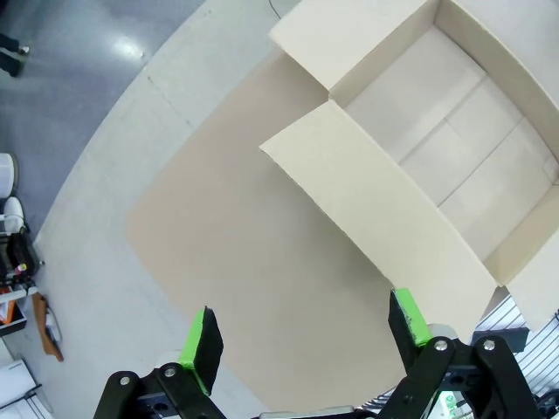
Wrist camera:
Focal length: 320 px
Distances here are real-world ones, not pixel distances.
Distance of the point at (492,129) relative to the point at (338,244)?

0.33 meters.

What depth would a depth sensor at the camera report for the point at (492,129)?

0.42 meters.

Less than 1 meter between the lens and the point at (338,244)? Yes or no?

Yes.

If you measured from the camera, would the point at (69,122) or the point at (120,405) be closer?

The point at (120,405).

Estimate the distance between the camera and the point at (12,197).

2.04 meters.

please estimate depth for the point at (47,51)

1.91 meters.

